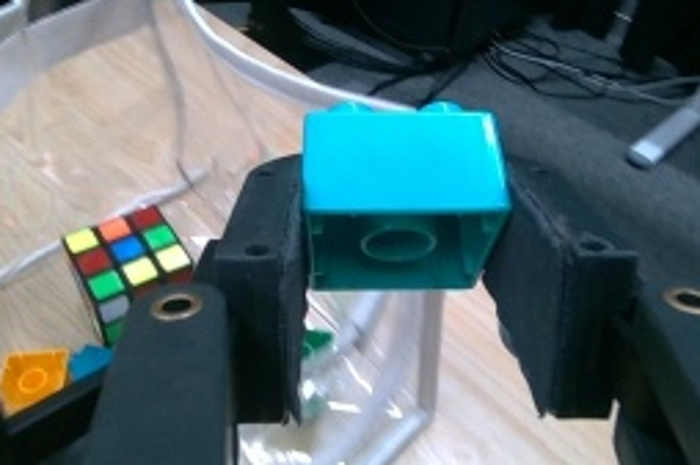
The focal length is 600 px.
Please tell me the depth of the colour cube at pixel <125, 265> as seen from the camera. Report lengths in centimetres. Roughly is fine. 32 cm
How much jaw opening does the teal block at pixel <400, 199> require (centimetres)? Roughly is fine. 3 cm
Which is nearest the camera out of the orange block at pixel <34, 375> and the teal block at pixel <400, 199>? The teal block
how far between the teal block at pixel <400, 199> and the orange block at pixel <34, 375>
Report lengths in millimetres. 301 mm
